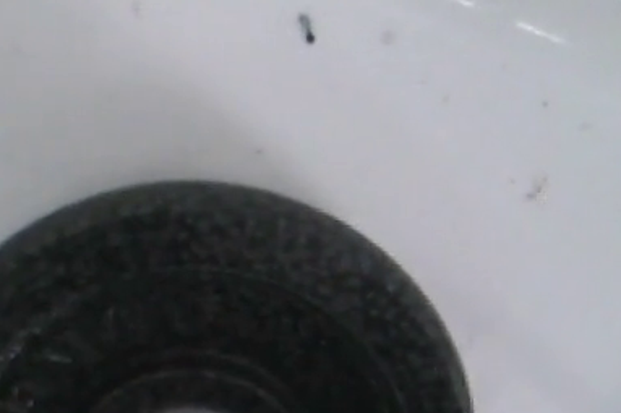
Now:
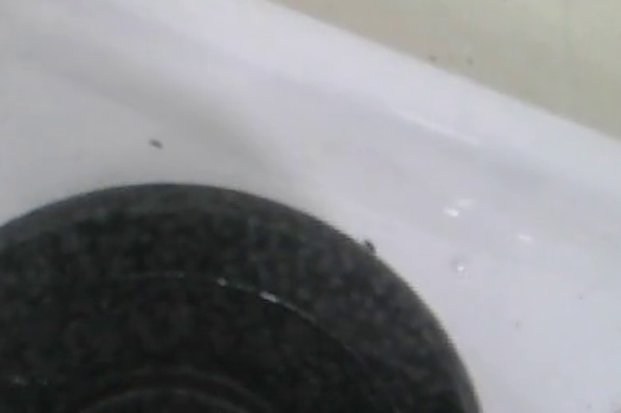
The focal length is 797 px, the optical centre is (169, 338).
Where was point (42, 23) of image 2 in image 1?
out of view
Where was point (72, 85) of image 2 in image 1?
out of view
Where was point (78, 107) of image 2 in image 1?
out of view
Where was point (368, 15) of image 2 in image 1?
out of view
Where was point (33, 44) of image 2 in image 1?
out of view
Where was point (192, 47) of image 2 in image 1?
out of view
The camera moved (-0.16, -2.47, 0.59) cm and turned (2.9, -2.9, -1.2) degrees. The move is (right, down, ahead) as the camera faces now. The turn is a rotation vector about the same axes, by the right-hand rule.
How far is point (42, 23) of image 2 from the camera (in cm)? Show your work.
Same point in image 1: out of view, so can't triangulate
Depth by eye ≈ 10.4 cm
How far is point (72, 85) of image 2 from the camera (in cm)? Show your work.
Same point in image 1: out of view, so can't triangulate
Depth by eye ≈ 10.6 cm
